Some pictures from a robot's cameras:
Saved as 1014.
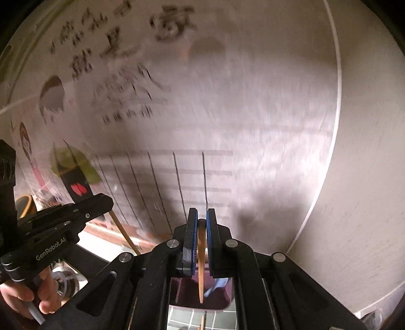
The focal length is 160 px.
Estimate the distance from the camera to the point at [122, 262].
It's about 6.0 centimetres away.

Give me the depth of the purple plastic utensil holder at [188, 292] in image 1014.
Roughly 23.4 centimetres.

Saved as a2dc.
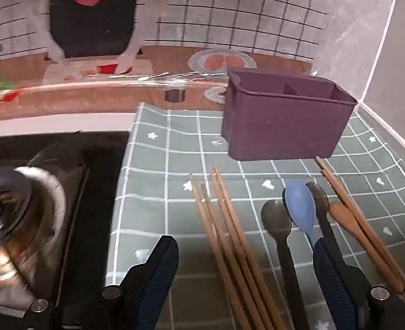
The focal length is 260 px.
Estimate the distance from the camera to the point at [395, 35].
The depth is 36.0 centimetres.

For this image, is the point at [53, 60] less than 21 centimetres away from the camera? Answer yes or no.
no

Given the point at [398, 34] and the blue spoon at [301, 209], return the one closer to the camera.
The blue spoon at [301, 209], I think.

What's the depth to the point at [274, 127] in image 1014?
Roughly 16.7 centimetres from the viewpoint.

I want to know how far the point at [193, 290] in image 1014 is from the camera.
That's 24.0 centimetres.

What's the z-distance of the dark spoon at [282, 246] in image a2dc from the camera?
Estimated at 25.4 centimetres.

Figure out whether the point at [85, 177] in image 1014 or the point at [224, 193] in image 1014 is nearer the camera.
That's the point at [224, 193] in image 1014.

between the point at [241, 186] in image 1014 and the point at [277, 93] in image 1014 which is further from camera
The point at [241, 186] in image 1014 is further away.

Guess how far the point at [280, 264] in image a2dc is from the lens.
23.5 centimetres.

